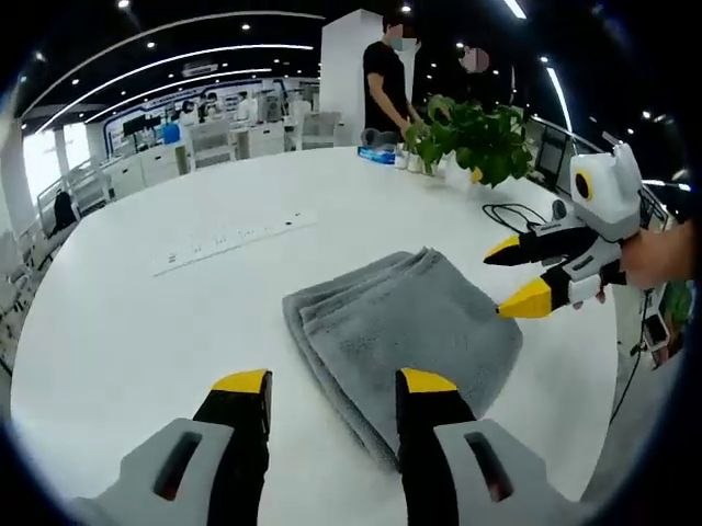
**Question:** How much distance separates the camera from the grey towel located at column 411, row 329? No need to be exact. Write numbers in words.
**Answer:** One hundred eighty-four millimetres

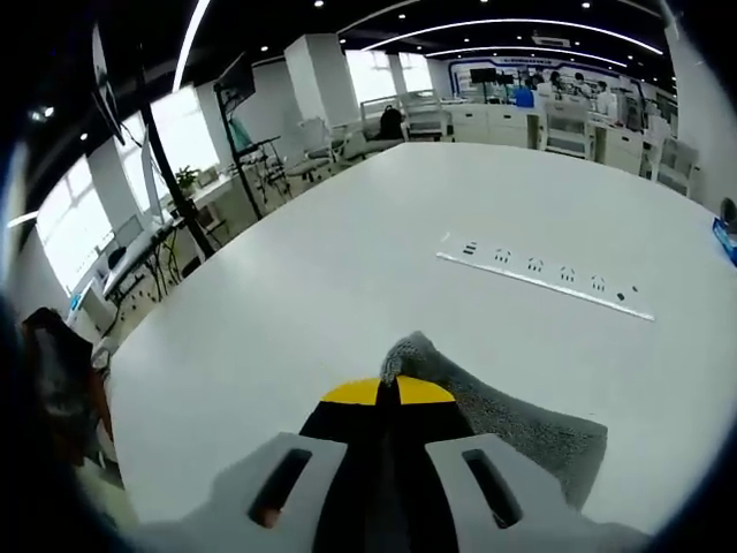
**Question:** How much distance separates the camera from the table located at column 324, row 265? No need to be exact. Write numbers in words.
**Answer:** Three hundred thirty-five millimetres

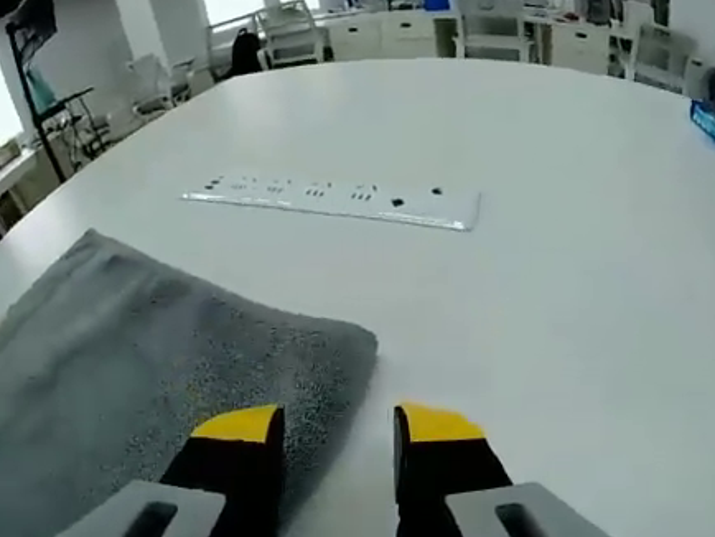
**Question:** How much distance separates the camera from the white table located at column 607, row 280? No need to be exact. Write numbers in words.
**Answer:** One hundred eighty-two millimetres

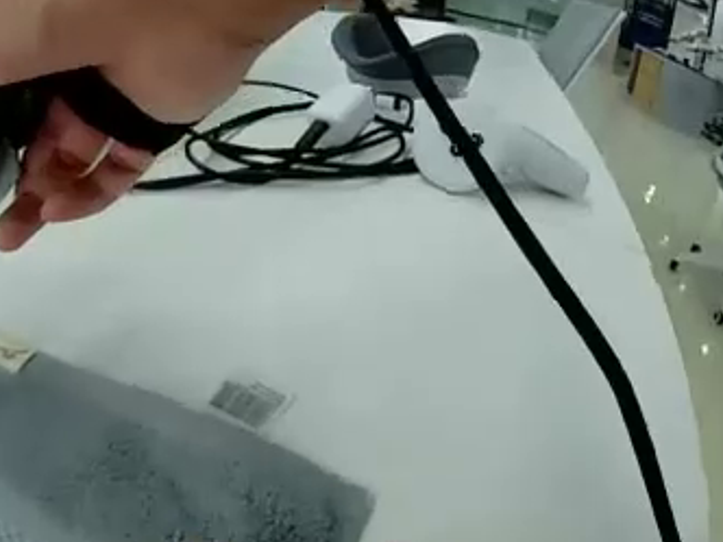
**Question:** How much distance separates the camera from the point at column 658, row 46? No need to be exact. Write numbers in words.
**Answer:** Four thousand six hundred forty-two millimetres

